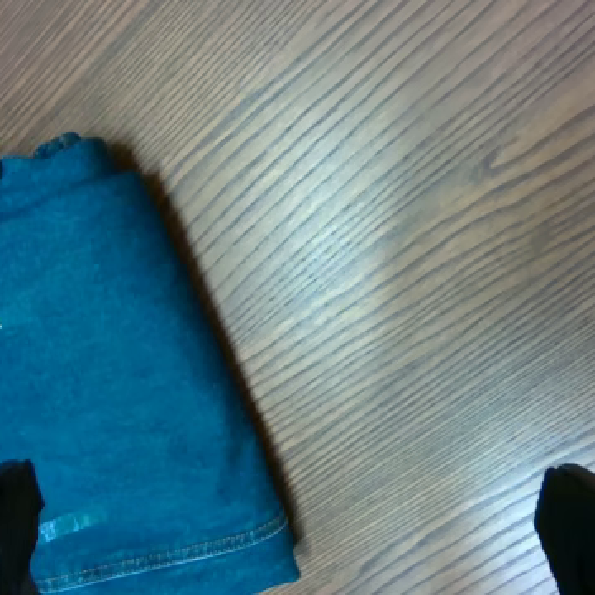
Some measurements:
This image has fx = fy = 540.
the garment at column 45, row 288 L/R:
left
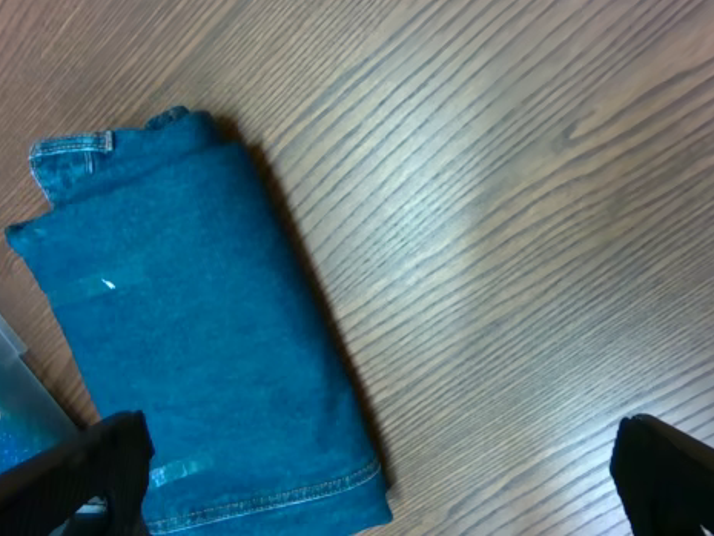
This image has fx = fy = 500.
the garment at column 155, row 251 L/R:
left
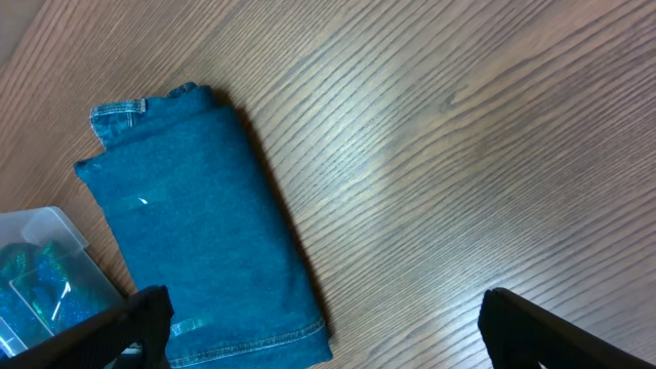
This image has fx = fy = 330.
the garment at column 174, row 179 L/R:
left
